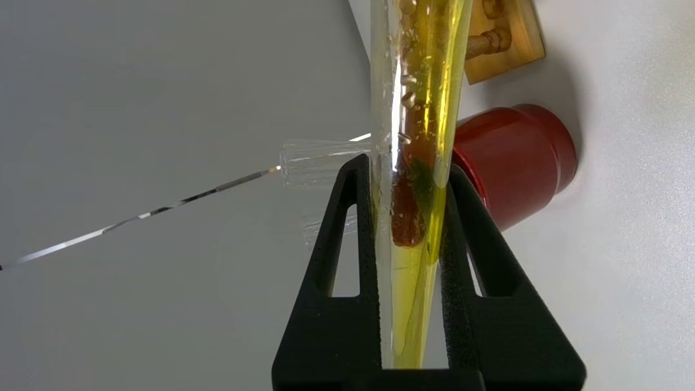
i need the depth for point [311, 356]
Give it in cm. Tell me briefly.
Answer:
Roughly 7.1 cm.
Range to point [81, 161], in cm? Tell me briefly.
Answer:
About 34.9 cm from the camera.
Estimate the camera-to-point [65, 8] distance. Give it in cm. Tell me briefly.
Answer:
It's about 34.3 cm away.
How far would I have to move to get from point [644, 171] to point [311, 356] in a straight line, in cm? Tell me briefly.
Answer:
24.2 cm
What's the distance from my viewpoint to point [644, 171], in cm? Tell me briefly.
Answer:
It's roughly 22.9 cm from the lens.
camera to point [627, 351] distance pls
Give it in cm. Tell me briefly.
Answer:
The depth is 29.0 cm.
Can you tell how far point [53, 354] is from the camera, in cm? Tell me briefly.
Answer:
It's about 34.2 cm away.
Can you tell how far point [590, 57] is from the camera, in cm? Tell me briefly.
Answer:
Estimated at 23.2 cm.
